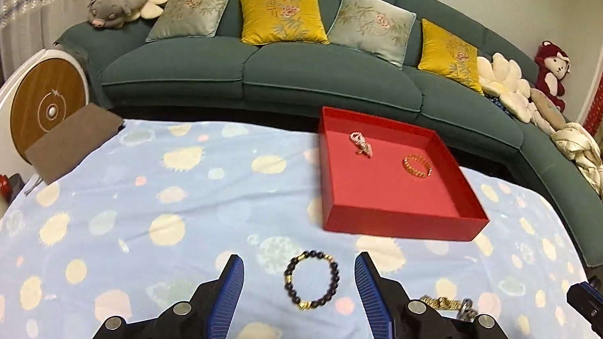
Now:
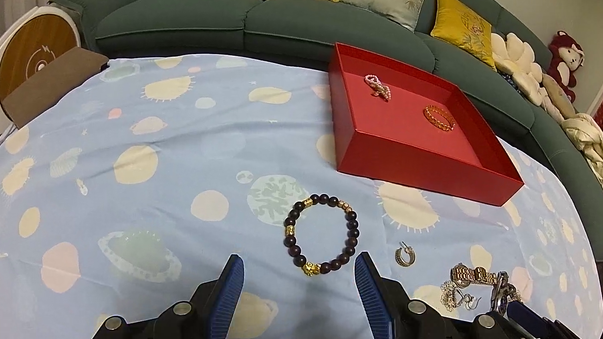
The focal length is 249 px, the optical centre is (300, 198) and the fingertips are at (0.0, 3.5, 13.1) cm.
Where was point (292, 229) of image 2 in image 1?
[290, 278]
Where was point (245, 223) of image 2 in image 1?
[256, 274]
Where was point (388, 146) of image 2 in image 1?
[363, 211]
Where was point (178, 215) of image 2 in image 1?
[206, 270]
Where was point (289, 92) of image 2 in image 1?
[284, 160]
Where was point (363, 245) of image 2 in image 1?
[342, 287]
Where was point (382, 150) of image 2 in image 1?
[355, 215]
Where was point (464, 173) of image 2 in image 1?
[431, 222]
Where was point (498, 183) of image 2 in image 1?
[464, 225]
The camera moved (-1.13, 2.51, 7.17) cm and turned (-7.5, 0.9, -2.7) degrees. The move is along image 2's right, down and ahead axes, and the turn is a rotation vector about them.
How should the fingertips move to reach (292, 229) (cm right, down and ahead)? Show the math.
Same point in image 1: (290, 278)
Lens distortion: too large to triangulate
Depth ~ 17.8 cm
Right of the camera = (x - centre x) * depth / focal length = (292 - 300) * 17.8 / 249 = -0.6 cm
Down from the camera = (y - centre y) * depth / focal length = (229 - 198) * 17.8 / 249 = 2.2 cm
Offset = (right, down, depth) - fingertips = (-0.6, 2.2, 17.8) - (0.0, 3.5, 13.1) = (-0.6, -1.3, 4.7) cm
Between the fingers? no
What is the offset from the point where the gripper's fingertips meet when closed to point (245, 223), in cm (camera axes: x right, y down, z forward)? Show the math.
Same point in image 1: (256, 274)
Lens distortion: too large to triangulate
Depth ~ 17.8 cm
Right of the camera = (x - centre x) * depth / focal length = (245 - 300) * 17.8 / 249 = -3.9 cm
Down from the camera = (y - centre y) * depth / focal length = (223 - 198) * 17.8 / 249 = 1.8 cm
Offset = (right, down, depth) - fingertips = (-3.9, 1.8, 17.8) - (0.0, 3.5, 13.1) = (-3.9, -1.7, 4.7) cm
Between the fingers? no
